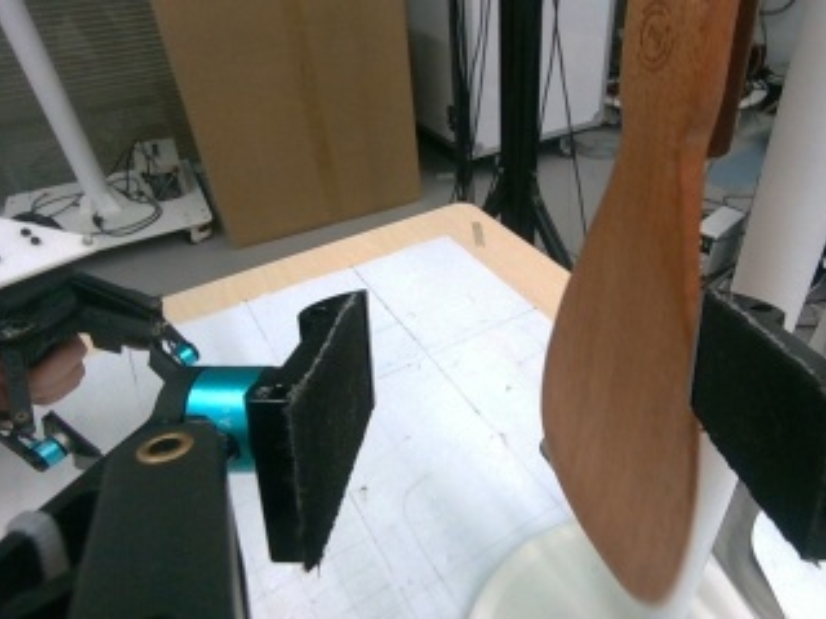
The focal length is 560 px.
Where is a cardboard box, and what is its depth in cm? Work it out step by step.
Location: (290, 68)
Opposite edges: (192, 123), (411, 103)
Apparent size = √((411 - 192)² + (123 - 103)²) = 220 px
True size ≈ 72.7 cm
Distance from the camera = focal length · true size / apparent size = 560 · 72.7 / 220 = 185.1 cm
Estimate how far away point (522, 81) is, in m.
1.435
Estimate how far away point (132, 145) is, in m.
2.248
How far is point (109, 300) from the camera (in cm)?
36.6
